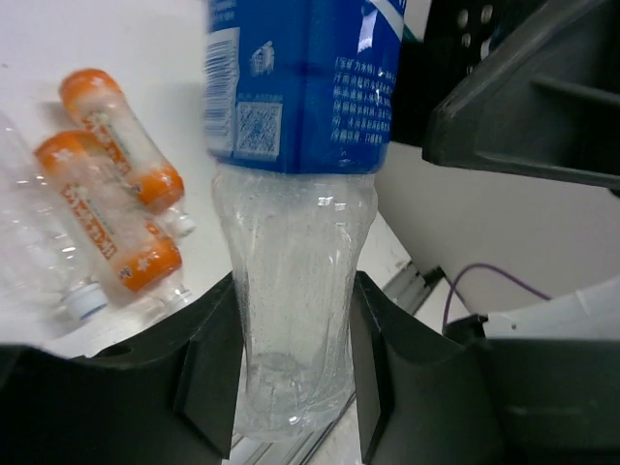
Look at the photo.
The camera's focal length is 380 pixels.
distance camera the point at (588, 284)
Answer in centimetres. Estimated at 70.1 centimetres.
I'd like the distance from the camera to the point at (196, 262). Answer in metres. Roughly 0.459 metres.
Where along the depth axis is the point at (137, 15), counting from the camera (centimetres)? Roughly 62.1 centimetres from the viewpoint.
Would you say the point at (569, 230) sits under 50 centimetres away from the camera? no
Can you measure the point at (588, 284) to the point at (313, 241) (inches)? I get 30.7 inches.
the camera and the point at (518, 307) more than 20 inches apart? yes
